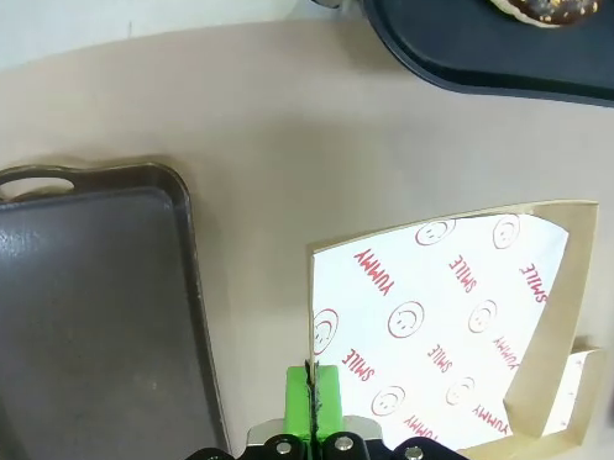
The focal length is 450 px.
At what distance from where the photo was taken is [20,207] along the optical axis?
34.3 centimetres

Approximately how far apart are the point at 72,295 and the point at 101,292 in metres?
0.031

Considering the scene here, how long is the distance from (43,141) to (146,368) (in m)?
0.225

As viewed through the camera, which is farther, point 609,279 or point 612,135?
point 609,279

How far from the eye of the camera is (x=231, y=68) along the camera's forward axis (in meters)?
0.338

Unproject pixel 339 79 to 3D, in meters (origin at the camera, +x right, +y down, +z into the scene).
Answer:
(0.025, -0.121, 0.346)

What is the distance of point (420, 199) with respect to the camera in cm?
37.2

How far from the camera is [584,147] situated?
37.3 centimetres

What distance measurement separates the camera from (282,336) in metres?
0.390

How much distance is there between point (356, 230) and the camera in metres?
0.374

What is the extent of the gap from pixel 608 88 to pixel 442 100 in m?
0.145

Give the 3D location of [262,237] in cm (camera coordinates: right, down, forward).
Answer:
(-3.7, 0.6, 36.9)

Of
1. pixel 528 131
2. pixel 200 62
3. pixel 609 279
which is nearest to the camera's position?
pixel 200 62

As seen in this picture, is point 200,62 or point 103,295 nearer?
point 200,62

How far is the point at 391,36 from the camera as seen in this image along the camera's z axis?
213 mm

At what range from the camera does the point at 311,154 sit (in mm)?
358

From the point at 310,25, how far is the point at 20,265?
331 mm

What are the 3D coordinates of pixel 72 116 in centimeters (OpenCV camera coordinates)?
(-19.7, -9.7, 33.4)

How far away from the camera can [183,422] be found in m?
0.400

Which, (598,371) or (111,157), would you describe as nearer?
(111,157)

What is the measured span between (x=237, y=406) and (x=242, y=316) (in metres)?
0.096

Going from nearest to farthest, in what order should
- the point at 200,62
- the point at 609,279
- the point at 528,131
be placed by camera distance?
the point at 200,62, the point at 528,131, the point at 609,279

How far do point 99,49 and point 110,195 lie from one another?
0.123 metres
